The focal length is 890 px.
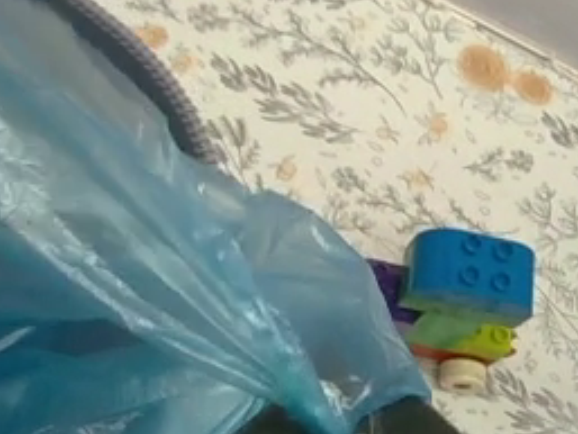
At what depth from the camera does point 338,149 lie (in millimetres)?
583

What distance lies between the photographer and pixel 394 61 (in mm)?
623

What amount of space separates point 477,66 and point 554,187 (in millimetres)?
106

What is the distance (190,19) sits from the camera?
60.2cm

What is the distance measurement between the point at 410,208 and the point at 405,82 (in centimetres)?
9.9

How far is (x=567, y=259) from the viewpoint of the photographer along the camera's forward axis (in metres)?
0.584

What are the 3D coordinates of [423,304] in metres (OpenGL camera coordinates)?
(0.068, -0.044, -0.438)

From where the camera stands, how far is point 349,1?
0.638m

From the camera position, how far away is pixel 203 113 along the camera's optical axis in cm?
57.2

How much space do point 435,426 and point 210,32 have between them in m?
0.529

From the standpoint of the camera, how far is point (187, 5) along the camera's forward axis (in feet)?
1.987

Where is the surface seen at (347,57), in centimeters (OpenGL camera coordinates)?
(4.1, 11.1, -61.6)

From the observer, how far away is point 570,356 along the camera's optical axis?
21.80 inches

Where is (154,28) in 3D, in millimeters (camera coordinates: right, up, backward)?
(-88, 124, -592)

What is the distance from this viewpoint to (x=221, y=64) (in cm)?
59.2
